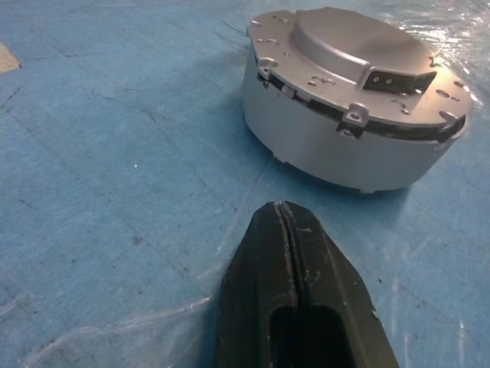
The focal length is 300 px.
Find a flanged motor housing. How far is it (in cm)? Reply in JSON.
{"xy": [353, 103], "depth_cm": 9.4}
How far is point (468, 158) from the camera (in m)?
0.162
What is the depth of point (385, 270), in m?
0.102
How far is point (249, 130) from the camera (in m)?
0.138
